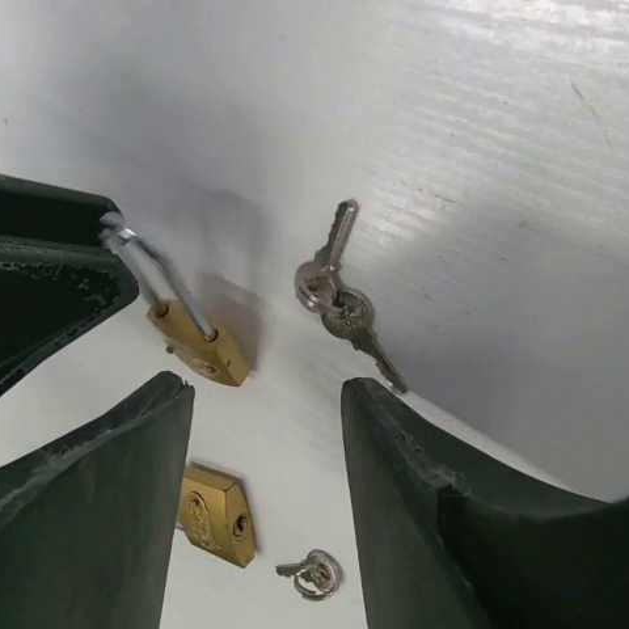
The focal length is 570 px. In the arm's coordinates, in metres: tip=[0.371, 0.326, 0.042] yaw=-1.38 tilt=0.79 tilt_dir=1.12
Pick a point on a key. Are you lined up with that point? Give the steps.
Key: pixel (349, 324)
Going straight down, the gripper lands at: (328, 339)
Gap right in the picture: about 0.008 m
Gap up in the picture: about 0.008 m
Picture right, in the arm's axes = (cos(yaw), sin(yaw)) = (cos(-1.38), sin(-1.38)) = (0.190, -0.982)
Picture up, in the arm's axes = (-sin(yaw), cos(yaw)) = (0.982, 0.190)
Move = gap right * picture right + gap up * picture up = 0.008 * (0.190, -0.982) + 0.008 * (0.982, 0.190) = (0.009, -0.006) m
Target = tip + move = (0.371, 0.326) + (0.009, -0.006) = (0.380, 0.320) m
Length of the move = sqrt(0.009^2 + (-0.006)^2) = 0.011 m
Lined up (within 0.02 m)? 0.011 < 0.02, so yes
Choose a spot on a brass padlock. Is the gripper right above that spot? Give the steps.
Brass padlock: pixel (202, 343)
Going straight down, the gripper lands at: (328, 339)
Gap right in the picture: about -0.040 m
Gap up in the picture: about -0.009 m
Picture right, in the arm's axes = (cos(yaw), sin(yaw)) = (cos(-1.38), sin(-1.38)) = (0.190, -0.982)
Picture up, in the arm's axes = (-sin(yaw), cos(yaw)) = (0.982, 0.190)
Move = gap right * picture right + gap up * picture up = -0.040 * (0.190, -0.982) + (-0.009) * (0.982, 0.190) = (-0.016, 0.038) m
Target = tip + move = (0.371, 0.326) + (-0.016, 0.038) = (0.355, 0.364) m
Length of the move = sqrt((-0.016)^2 + 0.038^2) = 0.041 m
Lined up (within 0.02 m)? 0.041 >= 0.02, so no
